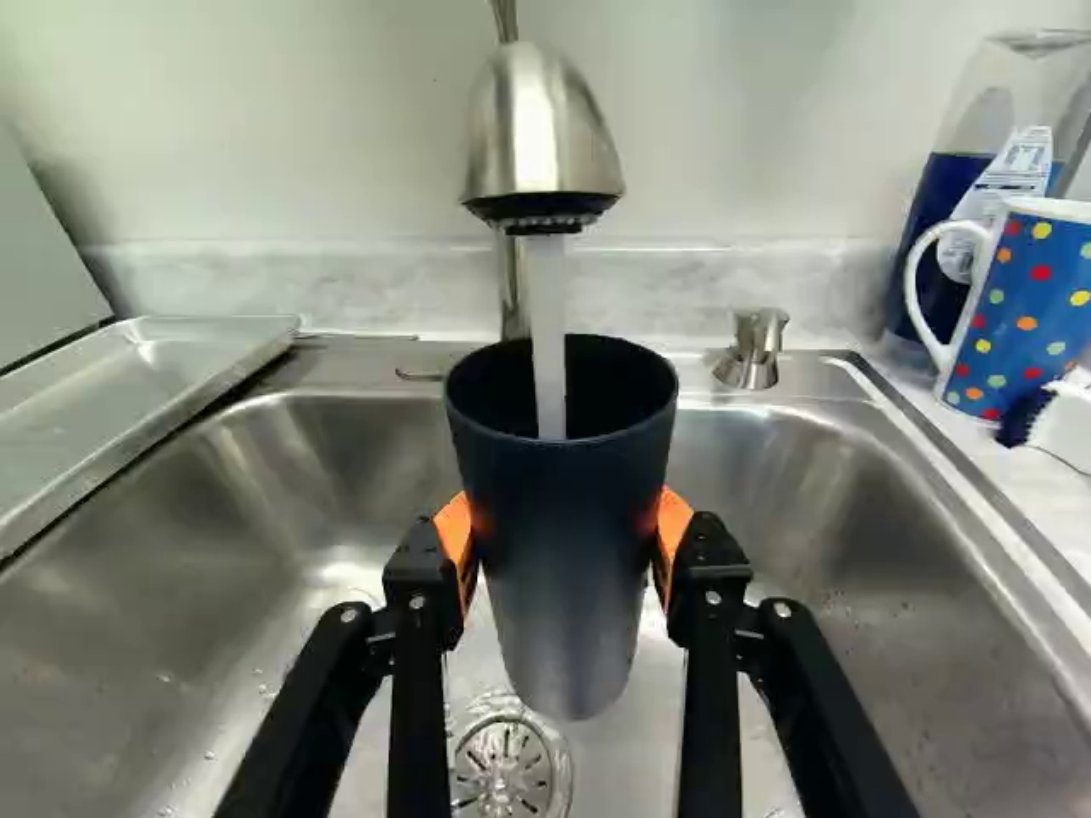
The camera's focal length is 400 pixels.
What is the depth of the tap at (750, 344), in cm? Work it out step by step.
Physical size ≈ 6.1 cm
Endpoints: (743, 387), (756, 311)
Size in the image = √((756 − 743)² + (387 − 311)²) = 77 px
Distance from the camera = focal length × physical size ÷ size in the image = 400 × 6.1 ÷ 77 = 31.7 cm
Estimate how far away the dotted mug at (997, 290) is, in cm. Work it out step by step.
Physical size ≈ 13.5 cm
Endpoints: (997, 218), (997, 420)
Size in the image = 420 − 218 = 202 px
Distance from the camera = focal length × physical size ÷ size in the image = 400 × 13.5 ÷ 202 = 26.7 cm
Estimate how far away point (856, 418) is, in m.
0.297
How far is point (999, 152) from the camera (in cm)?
26.1
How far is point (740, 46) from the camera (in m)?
0.309
